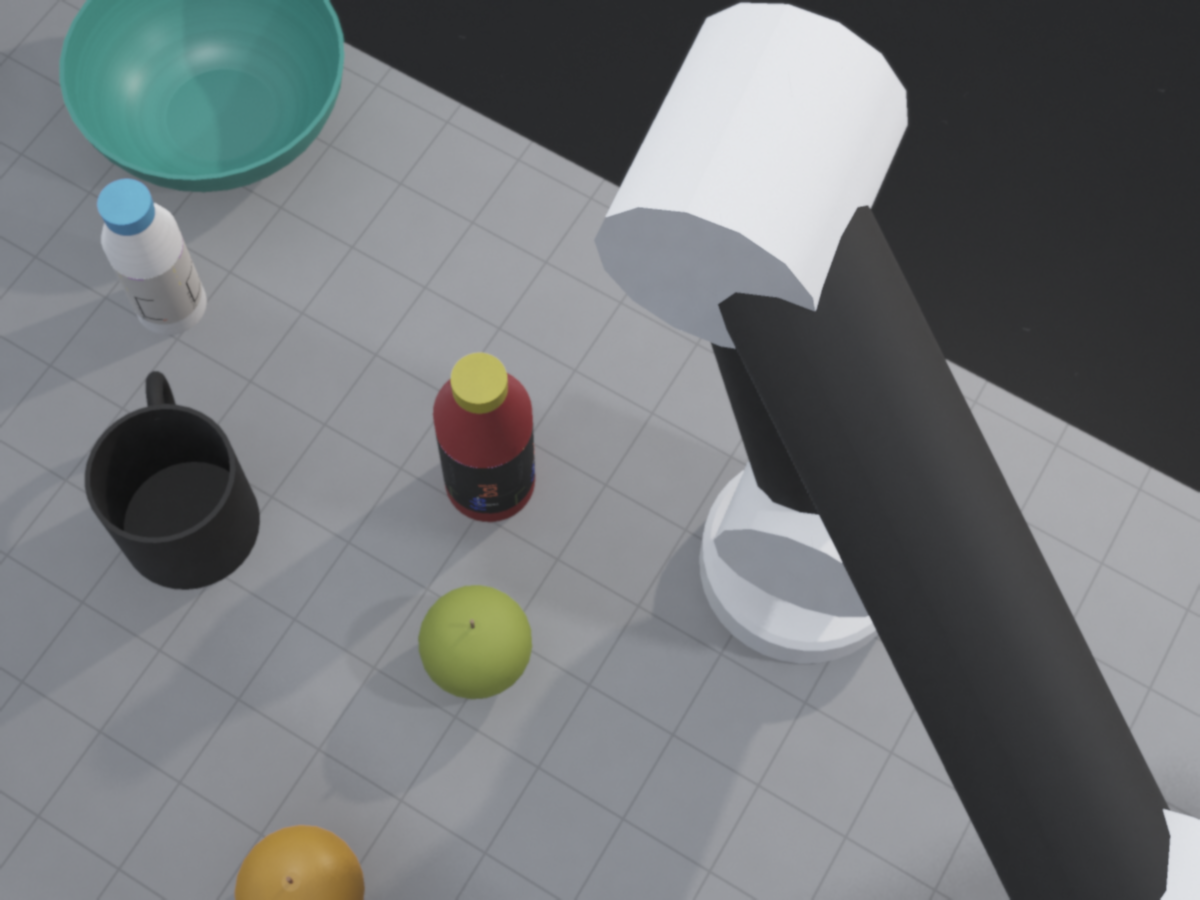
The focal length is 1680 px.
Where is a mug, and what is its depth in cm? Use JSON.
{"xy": [172, 492], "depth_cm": 101.9}
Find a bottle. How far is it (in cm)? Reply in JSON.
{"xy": [150, 259], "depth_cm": 98.2}
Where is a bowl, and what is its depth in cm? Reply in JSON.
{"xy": [202, 85], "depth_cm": 113.3}
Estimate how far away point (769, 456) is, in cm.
80.5
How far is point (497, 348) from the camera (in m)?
1.06
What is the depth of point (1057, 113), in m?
2.12
